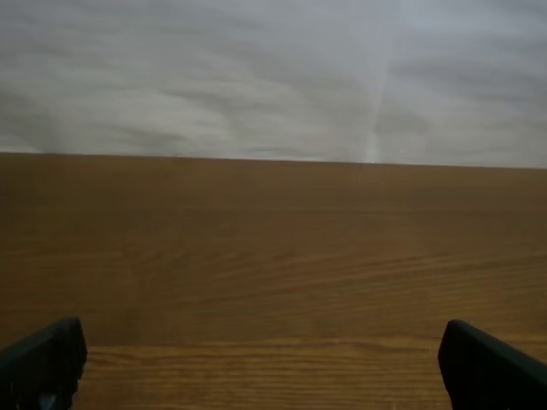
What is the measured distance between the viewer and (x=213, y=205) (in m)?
0.499

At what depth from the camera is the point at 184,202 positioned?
1.635 feet

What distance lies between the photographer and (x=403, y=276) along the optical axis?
15.92 inches

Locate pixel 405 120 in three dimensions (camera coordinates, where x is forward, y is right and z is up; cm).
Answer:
(64.4, 22.5, 14.6)

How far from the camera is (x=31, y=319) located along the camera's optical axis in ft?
1.001

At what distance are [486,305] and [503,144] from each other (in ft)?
1.419

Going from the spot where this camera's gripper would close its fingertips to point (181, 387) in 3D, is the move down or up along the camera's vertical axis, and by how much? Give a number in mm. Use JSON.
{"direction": "down", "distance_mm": 98}

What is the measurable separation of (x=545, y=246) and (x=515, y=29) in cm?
34.5

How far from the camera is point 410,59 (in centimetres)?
59.4

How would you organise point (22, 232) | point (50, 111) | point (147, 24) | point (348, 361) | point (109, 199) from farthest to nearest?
1. point (50, 111)
2. point (147, 24)
3. point (109, 199)
4. point (22, 232)
5. point (348, 361)

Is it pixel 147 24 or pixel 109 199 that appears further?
pixel 147 24

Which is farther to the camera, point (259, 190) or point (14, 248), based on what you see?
point (259, 190)

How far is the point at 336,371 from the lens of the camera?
0.292 metres

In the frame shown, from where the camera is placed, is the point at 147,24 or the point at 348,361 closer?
the point at 348,361

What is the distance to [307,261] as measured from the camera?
41.1cm

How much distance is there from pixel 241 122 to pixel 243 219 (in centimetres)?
20.9

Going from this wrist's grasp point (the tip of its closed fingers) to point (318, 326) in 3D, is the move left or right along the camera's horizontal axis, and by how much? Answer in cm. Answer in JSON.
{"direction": "right", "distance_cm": 4.4}

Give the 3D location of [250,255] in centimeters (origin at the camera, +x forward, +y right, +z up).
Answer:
(41.0, -2.6, -5.6)

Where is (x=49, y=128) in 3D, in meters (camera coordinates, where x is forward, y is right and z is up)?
(0.580, -0.363, 0.125)

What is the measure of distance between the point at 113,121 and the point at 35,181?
151 millimetres

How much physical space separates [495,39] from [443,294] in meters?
0.444

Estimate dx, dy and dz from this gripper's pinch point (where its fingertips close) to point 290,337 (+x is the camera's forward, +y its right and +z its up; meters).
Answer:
(0.221, 0.018, -0.078)

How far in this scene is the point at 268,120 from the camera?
24.31 inches

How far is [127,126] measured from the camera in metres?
0.595

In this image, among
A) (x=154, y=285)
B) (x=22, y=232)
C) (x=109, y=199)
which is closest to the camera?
(x=154, y=285)

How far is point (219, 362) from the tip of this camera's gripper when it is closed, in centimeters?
21.5

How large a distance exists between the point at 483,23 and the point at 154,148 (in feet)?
1.830
